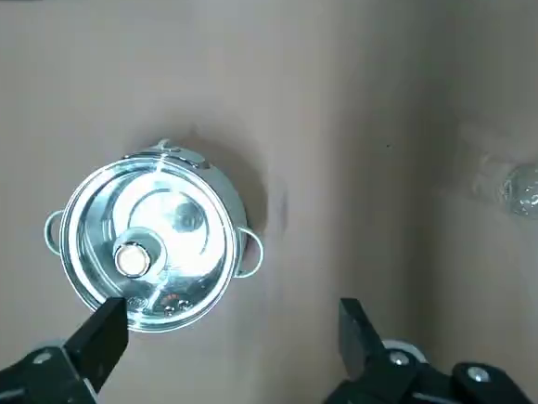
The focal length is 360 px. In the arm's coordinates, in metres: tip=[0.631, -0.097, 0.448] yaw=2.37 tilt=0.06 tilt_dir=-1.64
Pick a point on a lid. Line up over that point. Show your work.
Lid: at (148, 234)
Going straight down, the gripper lands at: (265, 194)
Gap right in the picture ≈ -0.145 m
Gap up in the picture ≈ -0.035 m
Picture right, in the arm's axes = (cos(yaw), sin(yaw)) = (cos(2.37), sin(2.37)) = (-0.717, 0.697)
Picture up, in the arm's axes = (-sin(yaw), cos(yaw)) = (-0.697, -0.717)
Move = gap right · picture right + gap up · picture up = -0.145 · (-0.717, 0.697) + (-0.035) · (-0.697, -0.717) = (0.128, -0.076) m
New position = tip + move = (0.631, -0.097) + (0.128, -0.076) = (0.759, -0.173) m
Distance to move = √(0.128² + (-0.076)²) = 0.149 m
Lined up before moving (within 0.02 m)? 0.149 ≥ 0.02, so no
